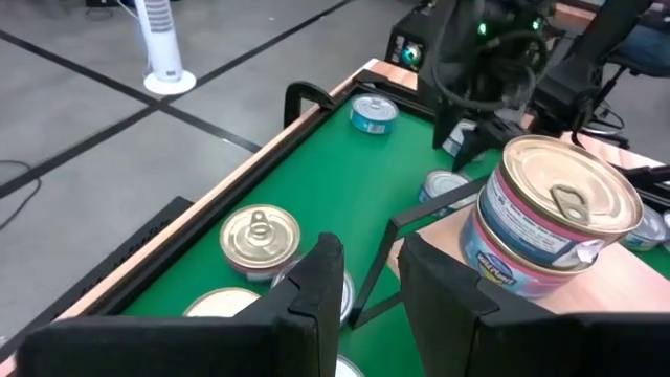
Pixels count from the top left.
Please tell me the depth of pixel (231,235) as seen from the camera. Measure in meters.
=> about 0.376 meters
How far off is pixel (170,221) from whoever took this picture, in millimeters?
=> about 738 millimeters
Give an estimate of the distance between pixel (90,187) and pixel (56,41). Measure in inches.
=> about 61.3 inches
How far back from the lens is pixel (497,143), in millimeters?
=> about 377 millimeters
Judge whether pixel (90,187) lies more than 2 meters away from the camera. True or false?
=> false
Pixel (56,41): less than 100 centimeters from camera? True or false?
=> false
